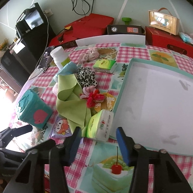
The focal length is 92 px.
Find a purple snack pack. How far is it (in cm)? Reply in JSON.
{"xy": [61, 127], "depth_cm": 19.2}
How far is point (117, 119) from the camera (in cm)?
18.4
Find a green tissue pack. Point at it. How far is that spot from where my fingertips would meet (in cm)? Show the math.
Where the fingertips would meet: at (98, 129), depth ≈ 12.9 cm
Green tissue pack: at (99, 124), depth ≈ 12.8 cm
Forward = object depth - fingertip depth = 12.8 - 12.9 = -0.1 cm
Right of the fingertips ≈ 0.1 cm
Down from the fingertips ≈ -0.8 cm
Total distance = sqrt(forward^2 + right^2 + down^2) = sqrt((-0.1)^2 + 0.1^2 + (-0.8)^2) = 0.8 cm
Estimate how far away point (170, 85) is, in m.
0.19
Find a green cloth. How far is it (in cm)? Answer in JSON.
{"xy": [72, 102], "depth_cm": 18.4}
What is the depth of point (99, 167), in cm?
14.5
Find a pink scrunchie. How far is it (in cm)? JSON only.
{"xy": [91, 53], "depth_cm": 30.9}
